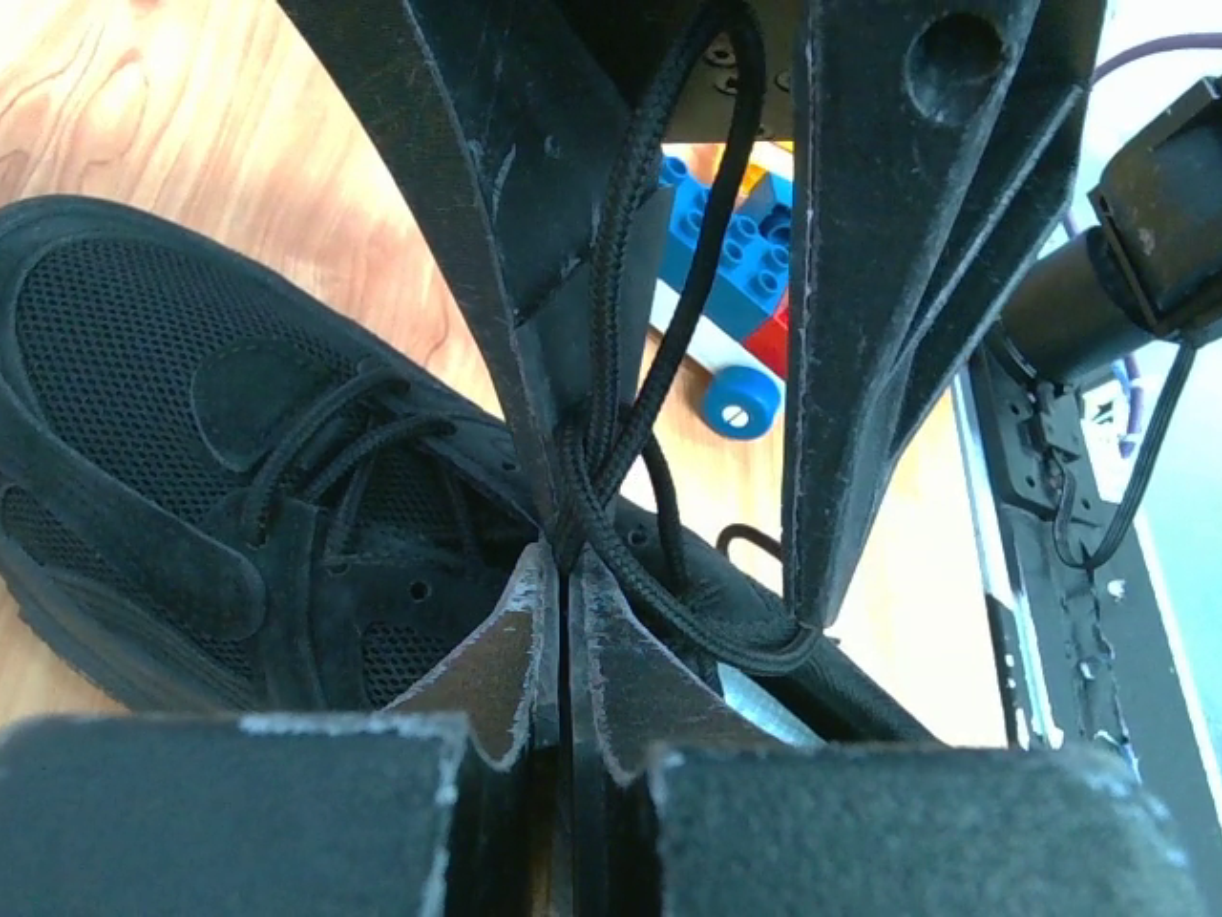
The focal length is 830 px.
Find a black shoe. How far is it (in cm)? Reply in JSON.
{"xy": [235, 497], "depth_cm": 15.0}
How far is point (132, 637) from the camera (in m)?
0.161
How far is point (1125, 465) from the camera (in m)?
0.444
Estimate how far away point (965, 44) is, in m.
0.075
